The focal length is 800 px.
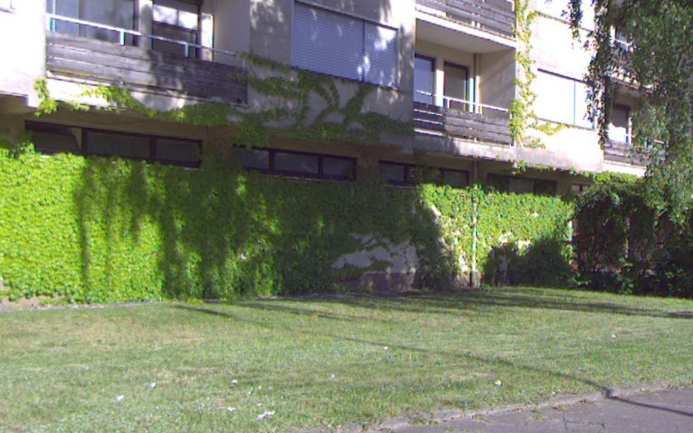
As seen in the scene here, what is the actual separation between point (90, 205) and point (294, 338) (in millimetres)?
6660

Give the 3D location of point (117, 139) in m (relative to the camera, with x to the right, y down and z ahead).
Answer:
(-4.75, -1.54, 17.07)

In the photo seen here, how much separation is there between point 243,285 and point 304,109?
3746 mm

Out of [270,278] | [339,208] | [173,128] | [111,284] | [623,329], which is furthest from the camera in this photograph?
[339,208]

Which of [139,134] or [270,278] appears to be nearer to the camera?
[139,134]

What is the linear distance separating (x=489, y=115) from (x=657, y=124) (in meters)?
10.4

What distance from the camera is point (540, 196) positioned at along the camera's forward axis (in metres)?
24.2

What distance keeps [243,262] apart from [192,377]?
9.87m

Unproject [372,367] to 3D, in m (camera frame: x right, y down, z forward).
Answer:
(0.26, 1.41, 7.76)

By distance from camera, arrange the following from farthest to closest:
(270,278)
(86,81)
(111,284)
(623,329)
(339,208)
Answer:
(339,208), (270,278), (111,284), (86,81), (623,329)

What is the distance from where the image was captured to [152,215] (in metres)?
15.7

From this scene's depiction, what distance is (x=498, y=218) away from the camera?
22.9 meters

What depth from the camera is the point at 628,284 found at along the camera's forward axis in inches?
755

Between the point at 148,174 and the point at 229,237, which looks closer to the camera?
the point at 148,174

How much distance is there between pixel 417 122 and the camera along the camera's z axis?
1885 cm

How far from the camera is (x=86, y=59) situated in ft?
44.5

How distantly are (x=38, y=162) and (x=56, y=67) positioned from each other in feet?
6.00

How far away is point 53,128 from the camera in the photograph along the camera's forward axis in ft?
50.9

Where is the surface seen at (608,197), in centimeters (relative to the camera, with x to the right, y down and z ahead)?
(644, -44, 1937)

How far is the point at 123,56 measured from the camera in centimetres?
1539

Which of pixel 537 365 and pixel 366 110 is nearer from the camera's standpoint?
pixel 537 365

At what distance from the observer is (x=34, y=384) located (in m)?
6.68

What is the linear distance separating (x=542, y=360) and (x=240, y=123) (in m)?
8.87
